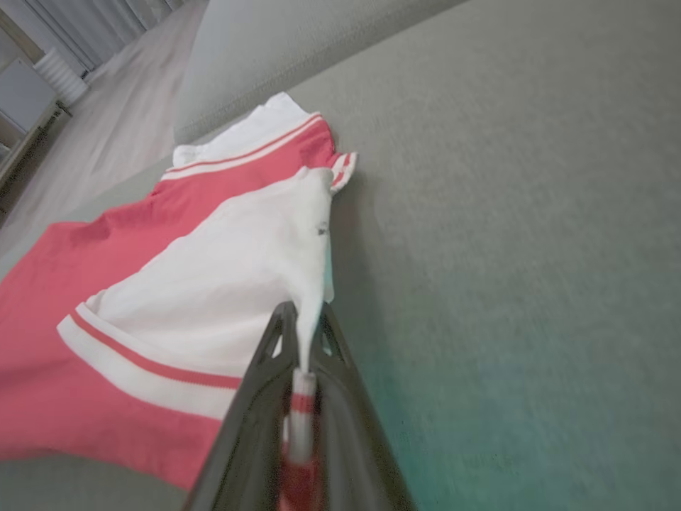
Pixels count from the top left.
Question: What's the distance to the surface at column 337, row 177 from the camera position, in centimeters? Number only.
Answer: 21.8

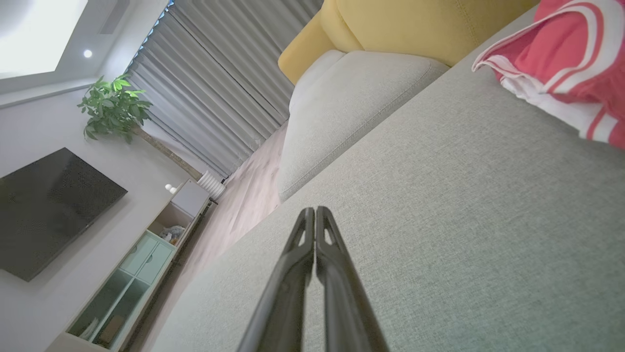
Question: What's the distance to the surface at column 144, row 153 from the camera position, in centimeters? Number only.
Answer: 312.1

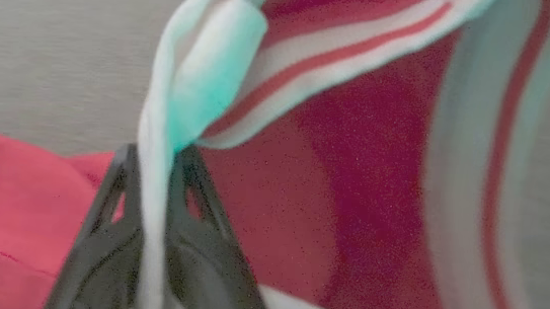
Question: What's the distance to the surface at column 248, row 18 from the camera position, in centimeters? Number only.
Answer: 10.3

